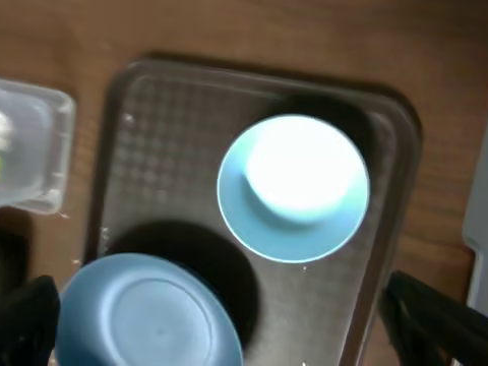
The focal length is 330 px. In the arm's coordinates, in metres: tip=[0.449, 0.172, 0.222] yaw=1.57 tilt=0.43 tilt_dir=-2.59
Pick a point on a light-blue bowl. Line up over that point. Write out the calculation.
Light-blue bowl: at (143, 318)
Spot straight below the gripper: (272, 203)
Gap right in the picture ~ -0.138 m
Gap up in the picture ~ -0.135 m
Picture right, in the arm's axes = (cos(yaw), sin(yaw)) = (cos(1.57), sin(1.57)) = (0.001, 1.000)
Picture up, in the arm's axes = (-sin(yaw), cos(yaw)) = (-1.000, 0.001)
Move = gap right * picture right + gap up * picture up = -0.138 * (0.001, 1.000) + (-0.135) * (-1.000, 0.001) = (0.135, -0.138) m
New position = tip + move = (0.449, 0.172) + (0.135, -0.138) = (0.584, 0.034) m
Distance to move = sqrt(0.135**2 + (-0.138)**2) = 0.193 m
Lined up already (within 0.02 m)? 0.193 >= 0.02, so no
